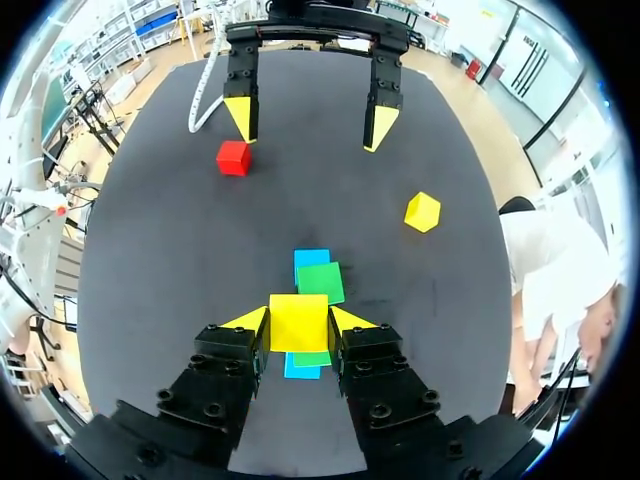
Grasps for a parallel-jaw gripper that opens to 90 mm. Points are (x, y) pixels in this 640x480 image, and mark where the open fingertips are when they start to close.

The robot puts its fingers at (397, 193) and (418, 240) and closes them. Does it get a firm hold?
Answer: No

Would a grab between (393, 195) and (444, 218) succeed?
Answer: Yes

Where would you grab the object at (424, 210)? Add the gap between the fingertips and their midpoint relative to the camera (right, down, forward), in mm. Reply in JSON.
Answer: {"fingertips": [[411, 192], [427, 238]], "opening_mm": 60, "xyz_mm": [134, -21, 225]}

